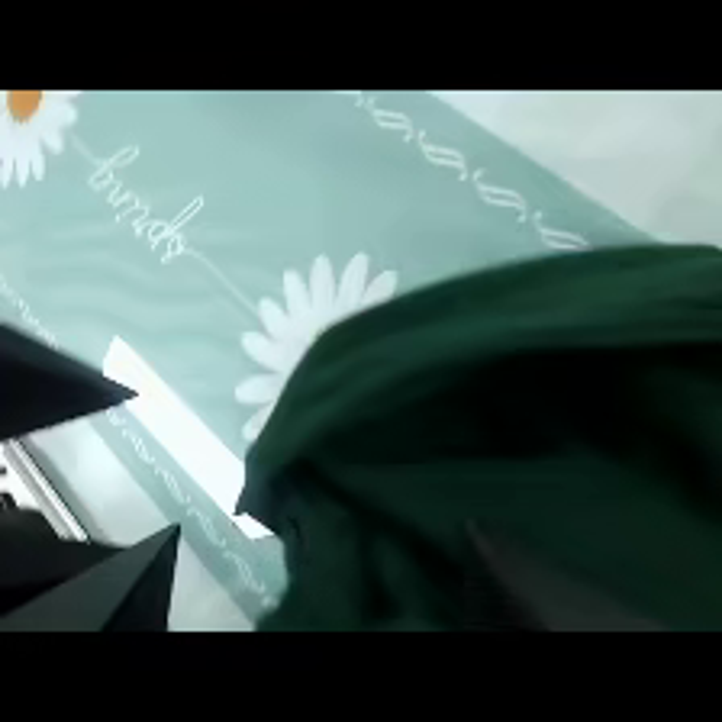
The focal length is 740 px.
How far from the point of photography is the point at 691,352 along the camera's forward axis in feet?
0.908

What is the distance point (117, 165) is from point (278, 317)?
0.168 metres

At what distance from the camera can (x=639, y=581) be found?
282 mm

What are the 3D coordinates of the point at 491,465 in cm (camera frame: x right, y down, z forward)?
(7.5, 2.7, 31.3)

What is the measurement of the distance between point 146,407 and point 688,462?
30.4 cm

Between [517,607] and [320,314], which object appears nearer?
[517,607]

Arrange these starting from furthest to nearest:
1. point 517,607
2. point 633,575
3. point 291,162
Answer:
point 291,162, point 633,575, point 517,607

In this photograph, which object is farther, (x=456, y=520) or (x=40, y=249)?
(x=40, y=249)

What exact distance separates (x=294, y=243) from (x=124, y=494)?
20.0cm

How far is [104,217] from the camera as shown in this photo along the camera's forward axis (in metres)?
0.481

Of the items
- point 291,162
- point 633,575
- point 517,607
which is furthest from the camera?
point 291,162

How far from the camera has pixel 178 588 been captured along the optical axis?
44.3 cm

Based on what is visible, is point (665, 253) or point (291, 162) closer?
point (665, 253)

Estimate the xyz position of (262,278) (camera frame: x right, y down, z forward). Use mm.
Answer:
(-28, -67, 403)

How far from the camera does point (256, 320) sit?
406 millimetres

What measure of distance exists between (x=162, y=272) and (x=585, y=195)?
0.251 m

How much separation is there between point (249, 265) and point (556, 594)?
0.970ft

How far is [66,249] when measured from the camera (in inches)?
19.87

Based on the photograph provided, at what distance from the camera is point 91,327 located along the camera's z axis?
0.490 metres

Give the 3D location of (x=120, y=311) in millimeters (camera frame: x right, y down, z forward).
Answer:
(-123, -58, 473)

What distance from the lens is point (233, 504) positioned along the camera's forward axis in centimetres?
41.7

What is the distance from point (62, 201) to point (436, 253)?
29.0cm

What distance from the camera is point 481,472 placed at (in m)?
0.313
